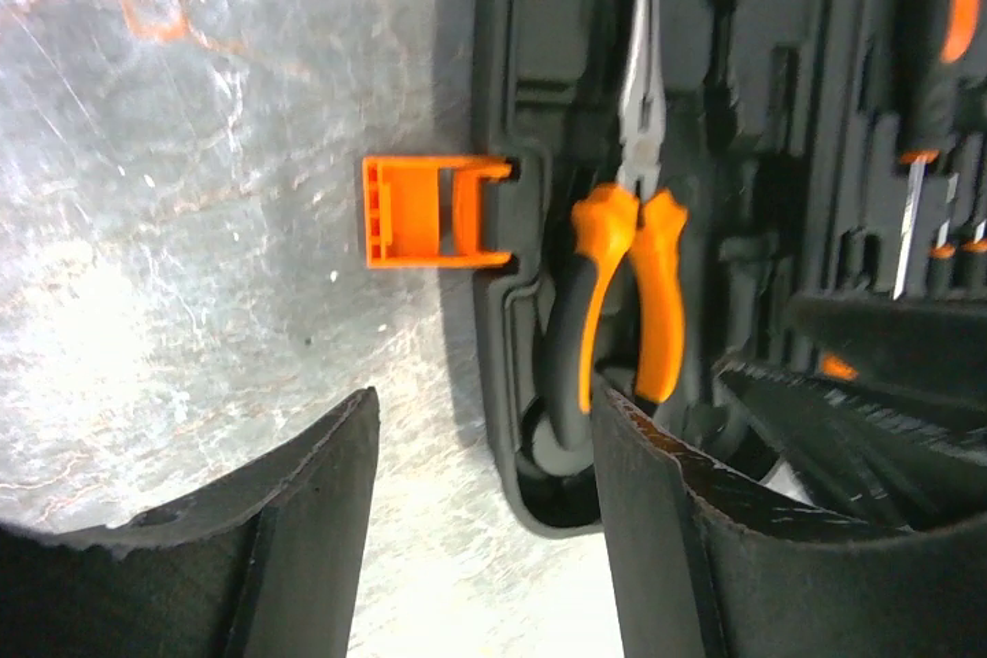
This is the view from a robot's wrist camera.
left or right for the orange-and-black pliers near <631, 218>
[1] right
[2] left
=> 1
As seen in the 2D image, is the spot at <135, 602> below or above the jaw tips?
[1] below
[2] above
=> 1
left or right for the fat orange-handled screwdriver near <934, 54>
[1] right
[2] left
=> 1
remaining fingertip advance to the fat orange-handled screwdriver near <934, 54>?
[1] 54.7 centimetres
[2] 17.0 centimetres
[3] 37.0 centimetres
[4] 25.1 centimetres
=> 2
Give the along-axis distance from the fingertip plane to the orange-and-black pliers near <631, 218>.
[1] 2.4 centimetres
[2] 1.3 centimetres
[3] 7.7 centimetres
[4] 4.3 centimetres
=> 3
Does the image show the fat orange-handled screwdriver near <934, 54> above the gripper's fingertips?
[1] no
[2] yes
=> 2
